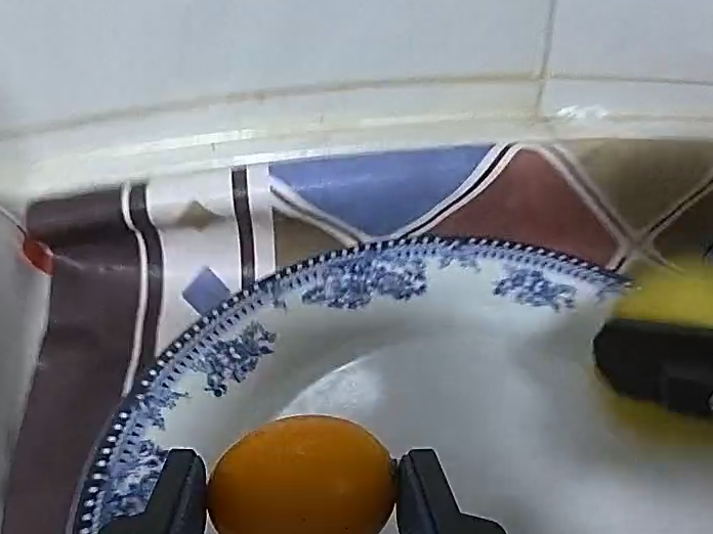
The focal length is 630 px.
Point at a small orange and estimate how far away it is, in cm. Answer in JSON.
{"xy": [298, 495], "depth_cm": 10.4}
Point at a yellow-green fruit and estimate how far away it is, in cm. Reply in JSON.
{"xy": [708, 292], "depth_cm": 12.9}
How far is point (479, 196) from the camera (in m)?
0.22
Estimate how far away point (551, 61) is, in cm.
21.6
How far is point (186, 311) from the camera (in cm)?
22.6
